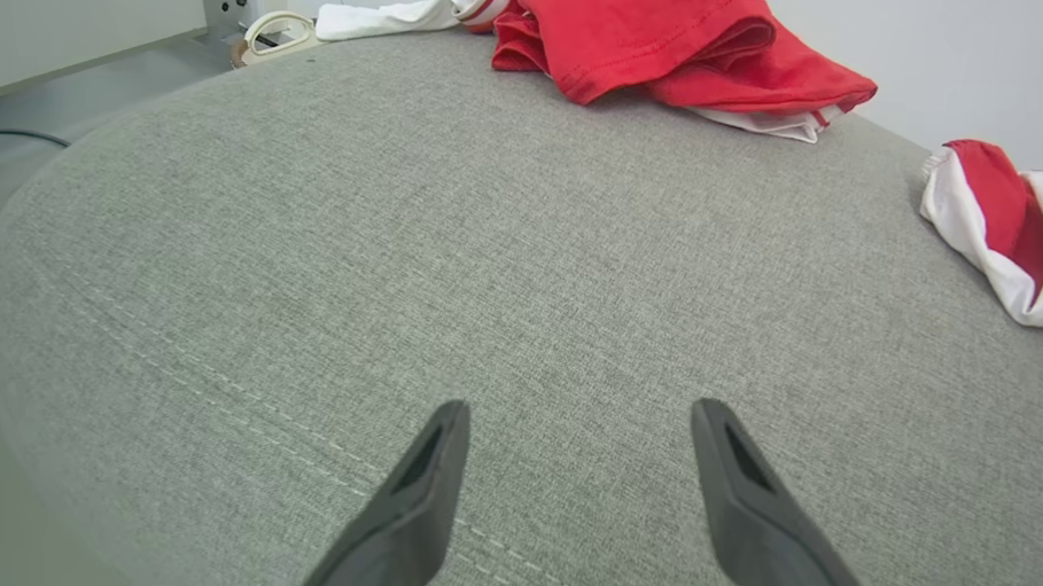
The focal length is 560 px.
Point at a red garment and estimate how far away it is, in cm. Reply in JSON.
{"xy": [672, 30], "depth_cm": 26.5}
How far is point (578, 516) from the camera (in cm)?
15.8
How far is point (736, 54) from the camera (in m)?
0.276
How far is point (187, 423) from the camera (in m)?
0.166
